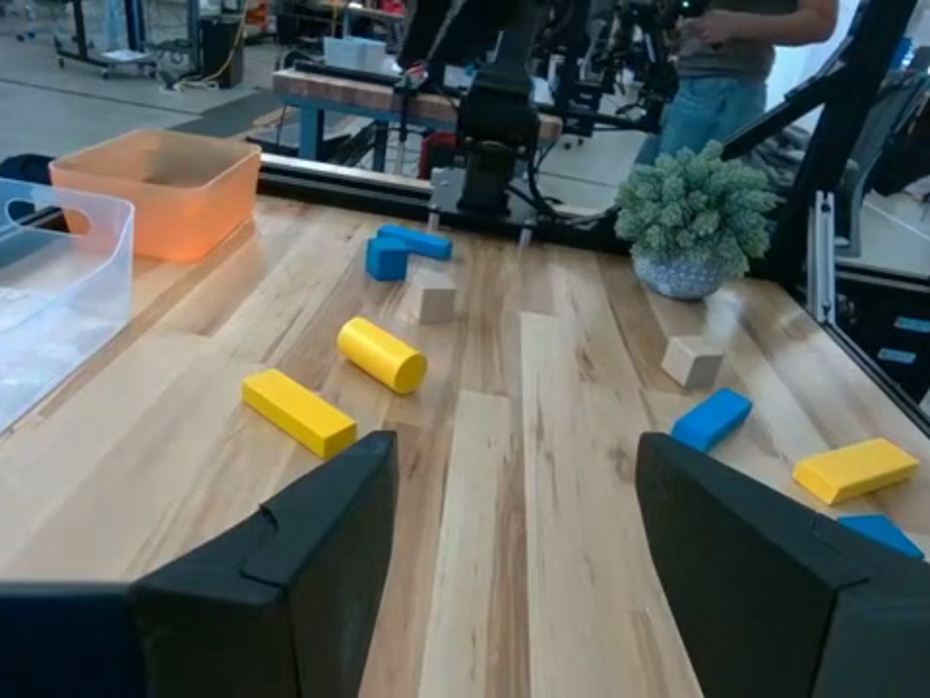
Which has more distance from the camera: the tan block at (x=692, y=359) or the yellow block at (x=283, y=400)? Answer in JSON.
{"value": "tan block"}

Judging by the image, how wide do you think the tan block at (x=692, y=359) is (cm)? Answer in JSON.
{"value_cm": 4.2}

